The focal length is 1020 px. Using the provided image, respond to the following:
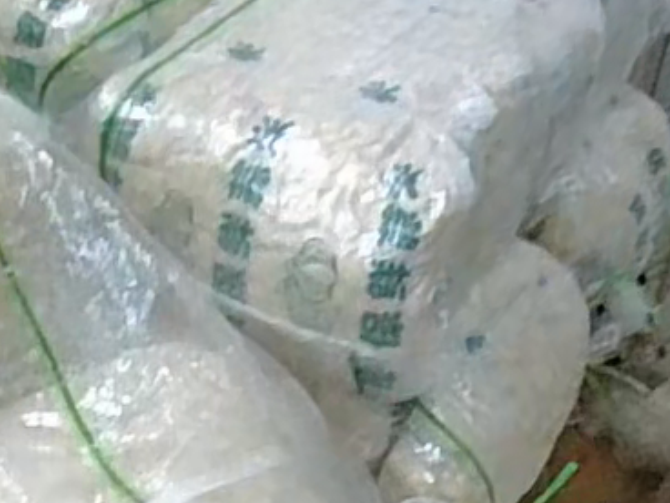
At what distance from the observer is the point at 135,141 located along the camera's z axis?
28.75 inches

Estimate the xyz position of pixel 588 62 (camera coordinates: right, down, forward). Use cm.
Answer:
(21.5, -15.9, 85.0)

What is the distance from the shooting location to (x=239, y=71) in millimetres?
742

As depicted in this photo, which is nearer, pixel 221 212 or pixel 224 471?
pixel 224 471

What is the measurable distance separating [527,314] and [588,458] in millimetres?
1011

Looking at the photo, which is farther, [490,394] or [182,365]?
[490,394]

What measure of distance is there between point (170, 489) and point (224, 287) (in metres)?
0.213

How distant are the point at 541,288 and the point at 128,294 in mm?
420

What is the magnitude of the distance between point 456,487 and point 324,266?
0.653 ft

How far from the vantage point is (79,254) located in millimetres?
559

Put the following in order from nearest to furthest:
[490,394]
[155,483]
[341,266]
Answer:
1. [155,483]
2. [341,266]
3. [490,394]

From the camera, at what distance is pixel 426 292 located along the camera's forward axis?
67.9 centimetres

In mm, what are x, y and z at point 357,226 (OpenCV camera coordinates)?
(15, -16, 666)

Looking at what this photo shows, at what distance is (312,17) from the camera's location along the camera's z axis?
785 mm

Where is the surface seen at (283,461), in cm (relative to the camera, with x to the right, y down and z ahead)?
(-2.9, 11.7, 57.2)

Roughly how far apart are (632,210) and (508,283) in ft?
0.694

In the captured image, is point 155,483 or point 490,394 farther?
point 490,394

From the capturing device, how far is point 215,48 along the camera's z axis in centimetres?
76.5

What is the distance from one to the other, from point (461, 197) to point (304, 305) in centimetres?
12.9

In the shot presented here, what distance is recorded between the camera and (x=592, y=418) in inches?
68.06

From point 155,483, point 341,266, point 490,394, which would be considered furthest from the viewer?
point 490,394

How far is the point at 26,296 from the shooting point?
1.829 ft

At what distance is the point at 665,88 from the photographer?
1640mm
